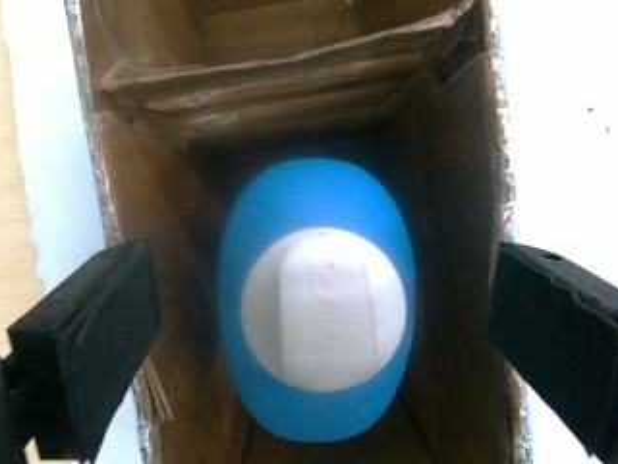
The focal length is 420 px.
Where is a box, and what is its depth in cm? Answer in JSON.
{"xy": [232, 84], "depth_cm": 12.4}
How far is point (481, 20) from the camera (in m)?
0.102
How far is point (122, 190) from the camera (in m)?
0.116
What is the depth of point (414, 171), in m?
0.164
